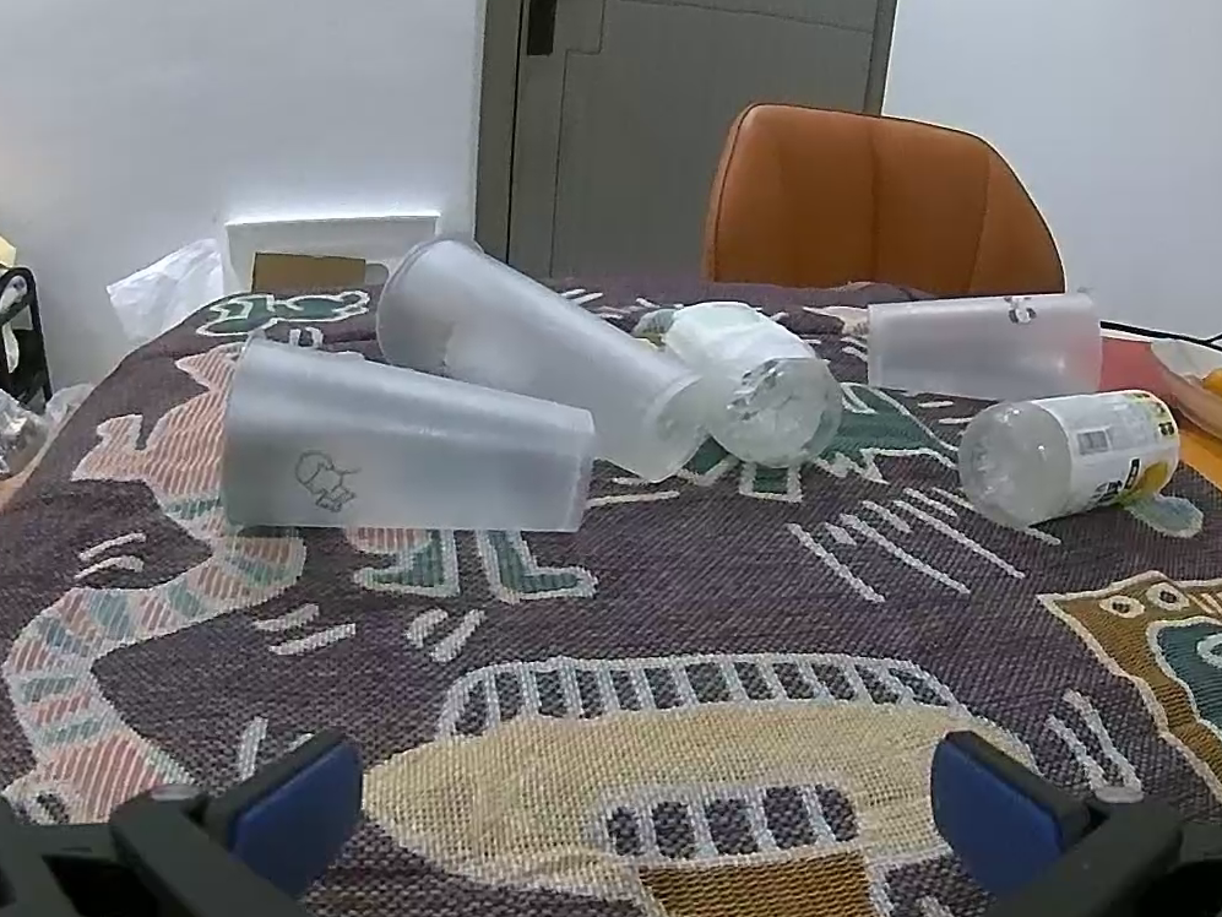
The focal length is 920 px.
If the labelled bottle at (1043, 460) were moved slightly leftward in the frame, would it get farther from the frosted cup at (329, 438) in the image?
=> no
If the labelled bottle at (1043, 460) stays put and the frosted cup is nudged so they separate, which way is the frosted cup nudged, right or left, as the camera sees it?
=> left
